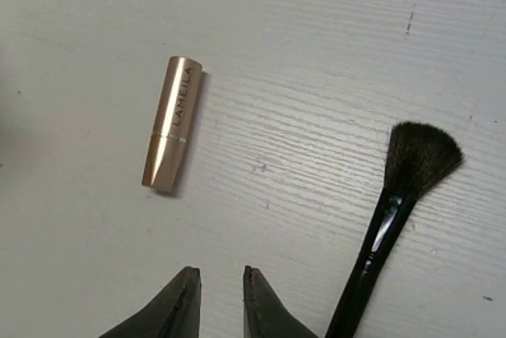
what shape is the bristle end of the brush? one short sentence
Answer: The bristles flare out into a fan shape.
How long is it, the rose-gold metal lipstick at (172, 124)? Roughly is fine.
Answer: 8 centimetres
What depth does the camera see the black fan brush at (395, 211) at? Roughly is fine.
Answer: 27 centimetres
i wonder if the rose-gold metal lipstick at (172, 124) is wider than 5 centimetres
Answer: nope
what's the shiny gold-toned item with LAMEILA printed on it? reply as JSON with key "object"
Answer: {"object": "lipstick"}
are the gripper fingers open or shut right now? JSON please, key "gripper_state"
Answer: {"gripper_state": "open"}
